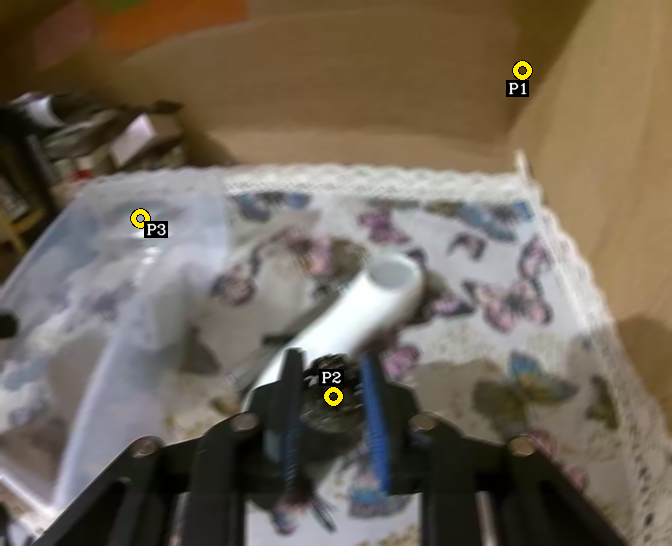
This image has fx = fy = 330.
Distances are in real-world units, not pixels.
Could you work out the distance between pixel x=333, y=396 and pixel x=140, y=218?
About 12.4 in.
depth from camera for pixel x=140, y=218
About 12.4 in.
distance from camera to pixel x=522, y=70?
About 10.7 in.
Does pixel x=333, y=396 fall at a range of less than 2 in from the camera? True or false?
False.
